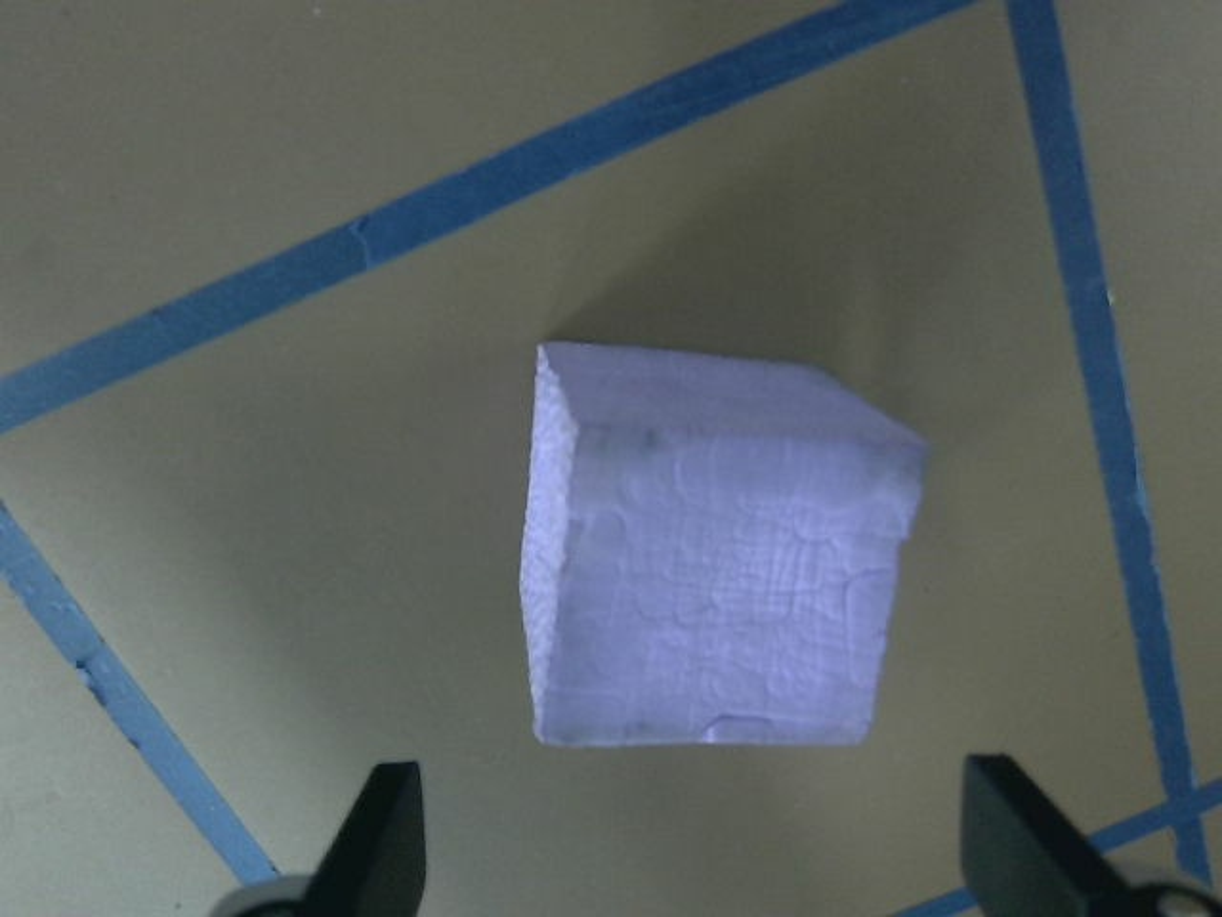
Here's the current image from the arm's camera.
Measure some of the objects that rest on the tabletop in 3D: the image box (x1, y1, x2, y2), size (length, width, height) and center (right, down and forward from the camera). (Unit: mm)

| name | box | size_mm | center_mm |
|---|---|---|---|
| white foam block | [521, 342, 926, 745] | [60, 57, 62] | [14, 12, 171] |

